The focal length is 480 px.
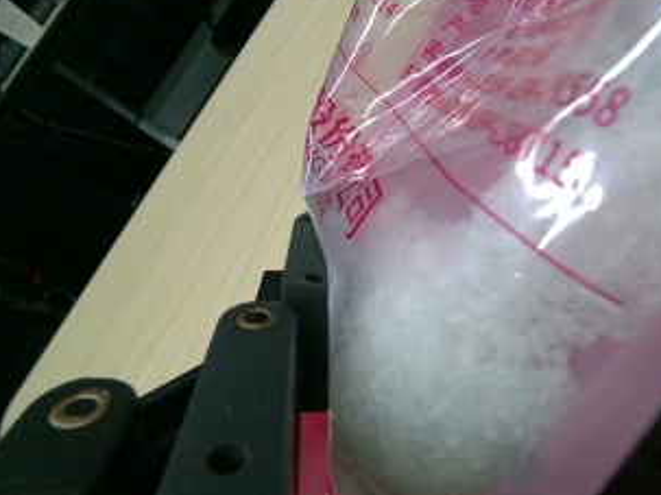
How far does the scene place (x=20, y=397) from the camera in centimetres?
48.1

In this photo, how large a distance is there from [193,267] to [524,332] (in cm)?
32.6

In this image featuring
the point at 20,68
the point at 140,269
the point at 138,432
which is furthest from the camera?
the point at 20,68

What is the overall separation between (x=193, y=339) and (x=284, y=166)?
133 mm

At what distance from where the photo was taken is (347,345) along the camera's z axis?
0.079 m

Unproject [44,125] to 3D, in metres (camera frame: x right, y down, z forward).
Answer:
(-0.956, -0.410, 1.616)

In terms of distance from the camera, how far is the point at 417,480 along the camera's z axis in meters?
0.066

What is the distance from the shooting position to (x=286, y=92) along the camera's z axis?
38.9 cm

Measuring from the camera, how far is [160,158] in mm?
1888

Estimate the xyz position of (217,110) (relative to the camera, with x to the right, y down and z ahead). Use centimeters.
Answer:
(-11.2, -13.7, 47.5)

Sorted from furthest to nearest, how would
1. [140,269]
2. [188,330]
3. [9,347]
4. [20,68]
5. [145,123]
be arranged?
[145,123] → [9,347] → [20,68] → [140,269] → [188,330]

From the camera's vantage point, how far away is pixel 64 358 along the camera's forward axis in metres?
0.451

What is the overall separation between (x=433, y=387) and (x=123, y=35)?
1.827 meters

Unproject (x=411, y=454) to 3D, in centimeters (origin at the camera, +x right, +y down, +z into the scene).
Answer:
(1.2, 3.0, 6.7)

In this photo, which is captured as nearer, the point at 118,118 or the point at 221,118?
the point at 221,118

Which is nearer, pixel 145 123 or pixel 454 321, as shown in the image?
pixel 454 321

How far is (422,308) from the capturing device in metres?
0.071

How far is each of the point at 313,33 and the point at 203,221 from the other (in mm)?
185

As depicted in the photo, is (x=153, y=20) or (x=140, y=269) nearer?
(x=140, y=269)

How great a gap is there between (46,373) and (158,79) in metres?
1.422

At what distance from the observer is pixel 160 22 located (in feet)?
5.384

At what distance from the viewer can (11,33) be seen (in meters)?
1.061
